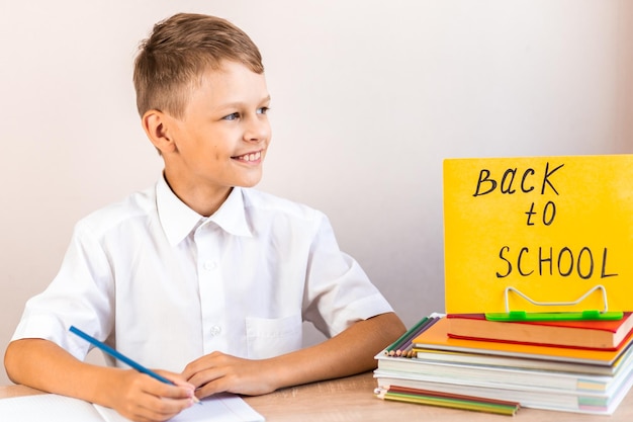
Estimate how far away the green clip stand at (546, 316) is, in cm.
101.4
